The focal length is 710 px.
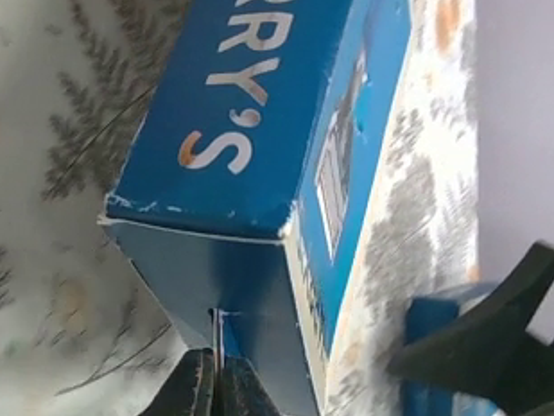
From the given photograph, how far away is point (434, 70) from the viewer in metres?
0.510

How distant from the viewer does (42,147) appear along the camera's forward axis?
17.5cm

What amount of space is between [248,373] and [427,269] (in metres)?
0.393

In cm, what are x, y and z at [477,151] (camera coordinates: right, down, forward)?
(18.8, -5.1, 68.8)

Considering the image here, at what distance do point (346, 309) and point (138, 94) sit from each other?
19.1cm

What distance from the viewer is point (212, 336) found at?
6.03 inches

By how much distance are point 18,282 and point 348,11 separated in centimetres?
9.8

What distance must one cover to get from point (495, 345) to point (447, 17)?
0.250 metres

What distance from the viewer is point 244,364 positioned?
13.4cm

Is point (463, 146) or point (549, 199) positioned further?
point (549, 199)

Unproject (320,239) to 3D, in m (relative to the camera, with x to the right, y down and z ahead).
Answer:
(0.008, 0.007, 0.143)

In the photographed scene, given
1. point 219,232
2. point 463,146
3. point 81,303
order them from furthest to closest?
point 463,146
point 81,303
point 219,232

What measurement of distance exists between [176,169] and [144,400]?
11.3 centimetres

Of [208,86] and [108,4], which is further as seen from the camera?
[108,4]

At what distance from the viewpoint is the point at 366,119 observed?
0.184 m

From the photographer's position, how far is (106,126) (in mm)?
197

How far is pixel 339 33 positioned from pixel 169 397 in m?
0.074

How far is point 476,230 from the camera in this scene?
0.645 metres

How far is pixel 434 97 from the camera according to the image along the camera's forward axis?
0.512 meters

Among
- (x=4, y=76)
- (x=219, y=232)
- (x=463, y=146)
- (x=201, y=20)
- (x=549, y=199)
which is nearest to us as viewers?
(x=219, y=232)

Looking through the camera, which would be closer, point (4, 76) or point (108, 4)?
point (4, 76)

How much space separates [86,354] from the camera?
0.617 ft

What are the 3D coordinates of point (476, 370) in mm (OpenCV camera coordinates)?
(116, 95, 413)
